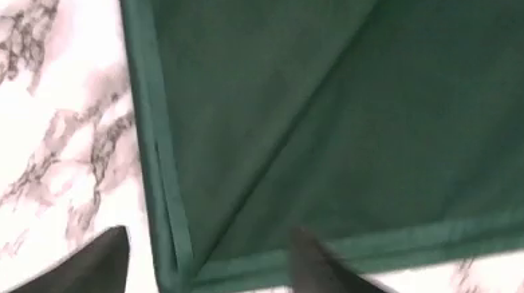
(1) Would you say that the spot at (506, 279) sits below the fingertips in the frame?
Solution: yes
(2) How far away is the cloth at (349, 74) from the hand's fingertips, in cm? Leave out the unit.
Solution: 17.2
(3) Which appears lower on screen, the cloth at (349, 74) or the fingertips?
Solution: the fingertips
